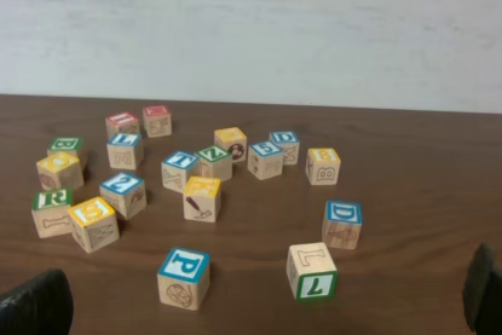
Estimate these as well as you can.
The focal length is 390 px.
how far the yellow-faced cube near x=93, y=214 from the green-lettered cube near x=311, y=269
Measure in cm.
18.1 centimetres
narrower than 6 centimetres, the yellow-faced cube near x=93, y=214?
Yes
